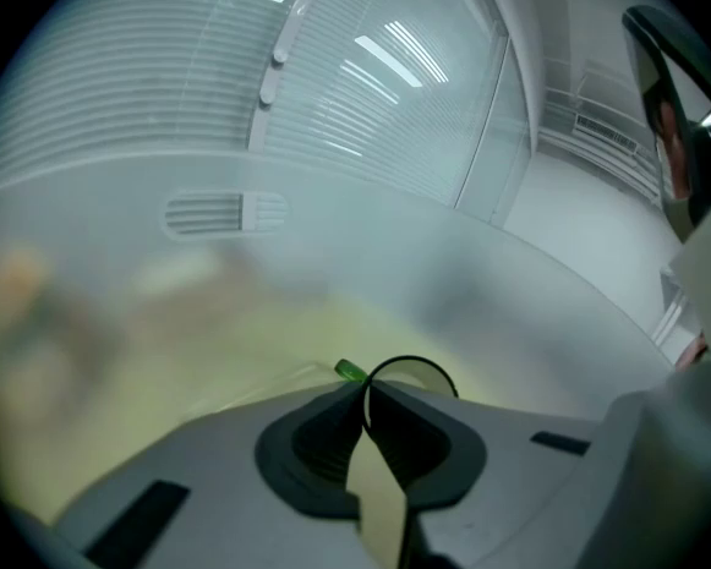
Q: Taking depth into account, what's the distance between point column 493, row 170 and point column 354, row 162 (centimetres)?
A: 119.6 centimetres
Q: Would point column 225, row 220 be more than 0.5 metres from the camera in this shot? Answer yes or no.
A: no
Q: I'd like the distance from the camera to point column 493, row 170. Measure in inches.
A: 39.1 inches
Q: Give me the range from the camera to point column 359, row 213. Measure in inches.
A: 22.4 inches
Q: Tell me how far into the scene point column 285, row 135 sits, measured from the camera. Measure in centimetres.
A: 33.3 centimetres
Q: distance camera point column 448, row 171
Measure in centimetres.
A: 72.2 centimetres
